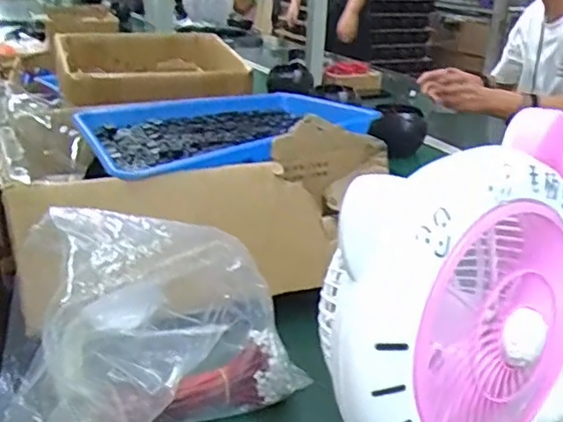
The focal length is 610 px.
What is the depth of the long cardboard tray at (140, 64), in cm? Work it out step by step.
Edge pixels: (55, 71), (249, 67)
True size ≈ 30.5 cm
Size in the image = √((249 - 55)² + (71 - 67)²) = 194 px
Depth = focal length × true size / size in the image = 610 × 30.5 / 194 = 95.9 cm
